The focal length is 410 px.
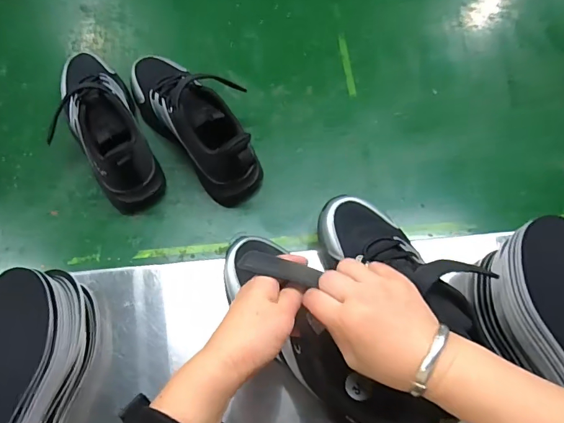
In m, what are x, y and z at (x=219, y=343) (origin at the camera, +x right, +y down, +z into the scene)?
(-0.047, 0.097, 0.297)

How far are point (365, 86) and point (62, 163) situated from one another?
437mm

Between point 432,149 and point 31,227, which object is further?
point 432,149

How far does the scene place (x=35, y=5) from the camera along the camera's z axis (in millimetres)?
620

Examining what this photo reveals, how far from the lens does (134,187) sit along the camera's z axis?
475 millimetres

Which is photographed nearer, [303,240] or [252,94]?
[303,240]

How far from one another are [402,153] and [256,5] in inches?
12.87

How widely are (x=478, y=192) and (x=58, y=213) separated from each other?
0.543 meters

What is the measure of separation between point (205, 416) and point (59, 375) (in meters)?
0.184

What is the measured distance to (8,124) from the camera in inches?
21.16

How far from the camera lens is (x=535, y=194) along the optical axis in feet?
1.807

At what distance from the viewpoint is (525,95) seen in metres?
0.604

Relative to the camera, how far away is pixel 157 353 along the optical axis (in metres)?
0.437

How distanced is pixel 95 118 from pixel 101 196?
10.1cm

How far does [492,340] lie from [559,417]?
21.1 centimetres

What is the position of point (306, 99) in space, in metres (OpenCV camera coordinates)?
(0.033, -0.162, 0.592)

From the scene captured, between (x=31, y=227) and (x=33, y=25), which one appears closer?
(x=31, y=227)

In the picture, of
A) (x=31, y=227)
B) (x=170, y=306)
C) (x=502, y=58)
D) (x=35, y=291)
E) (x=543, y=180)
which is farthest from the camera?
(x=502, y=58)

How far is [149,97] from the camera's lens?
511 mm

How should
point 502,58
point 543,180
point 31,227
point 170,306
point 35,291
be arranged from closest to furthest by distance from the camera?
1. point 35,291
2. point 170,306
3. point 31,227
4. point 543,180
5. point 502,58

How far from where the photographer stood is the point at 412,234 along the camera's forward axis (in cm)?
52.8

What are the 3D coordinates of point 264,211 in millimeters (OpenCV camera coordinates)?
(-24, -1, 524)

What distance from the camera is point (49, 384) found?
13.91 inches
